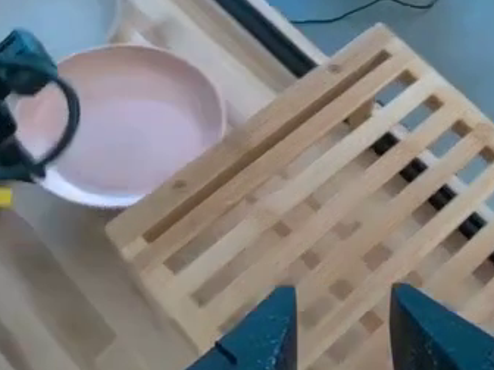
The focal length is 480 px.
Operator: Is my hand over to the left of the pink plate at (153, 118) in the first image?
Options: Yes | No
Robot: No
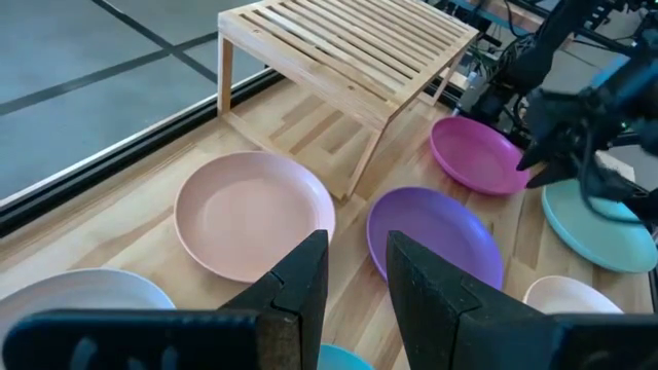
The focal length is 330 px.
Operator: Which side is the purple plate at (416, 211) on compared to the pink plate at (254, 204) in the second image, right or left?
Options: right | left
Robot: right
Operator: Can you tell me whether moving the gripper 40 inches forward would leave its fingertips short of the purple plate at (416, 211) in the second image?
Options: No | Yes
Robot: No
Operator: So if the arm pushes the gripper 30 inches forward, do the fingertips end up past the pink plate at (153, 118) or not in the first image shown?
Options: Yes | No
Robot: Yes
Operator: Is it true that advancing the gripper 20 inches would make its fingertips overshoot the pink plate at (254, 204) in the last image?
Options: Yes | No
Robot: Yes
